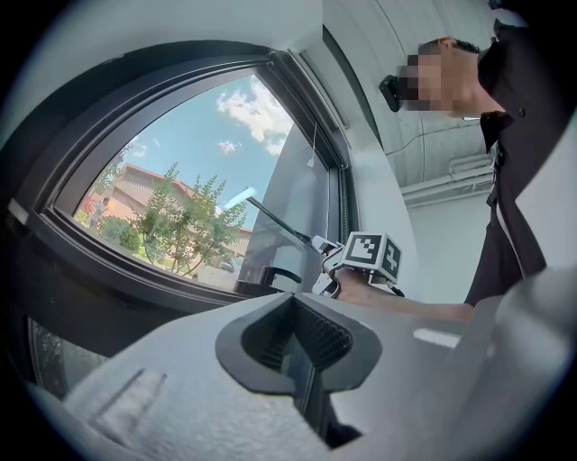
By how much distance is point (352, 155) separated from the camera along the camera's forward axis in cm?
85.5

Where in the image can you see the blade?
(278,220)

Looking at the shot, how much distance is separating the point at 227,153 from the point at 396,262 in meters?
0.460

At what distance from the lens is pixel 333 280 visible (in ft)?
0.760

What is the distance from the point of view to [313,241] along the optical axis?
1.119 ft

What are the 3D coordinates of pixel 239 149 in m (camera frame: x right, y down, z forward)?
(-0.154, -0.239, 0.362)

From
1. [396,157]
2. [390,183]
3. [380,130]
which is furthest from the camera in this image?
[396,157]

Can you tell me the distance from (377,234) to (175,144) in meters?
0.449

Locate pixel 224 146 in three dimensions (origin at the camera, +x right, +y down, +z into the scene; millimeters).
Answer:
(-184, -228, 322)

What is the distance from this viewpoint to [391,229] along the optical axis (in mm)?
498

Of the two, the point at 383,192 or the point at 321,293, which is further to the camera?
the point at 383,192

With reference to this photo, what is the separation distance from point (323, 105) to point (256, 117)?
3.130ft

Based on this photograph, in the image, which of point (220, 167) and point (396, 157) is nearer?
point (220, 167)

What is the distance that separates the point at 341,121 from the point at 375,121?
41.9cm

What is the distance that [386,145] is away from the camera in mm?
1212

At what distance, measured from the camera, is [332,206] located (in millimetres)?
651

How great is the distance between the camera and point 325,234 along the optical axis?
1.986ft

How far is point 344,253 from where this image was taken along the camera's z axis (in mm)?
221
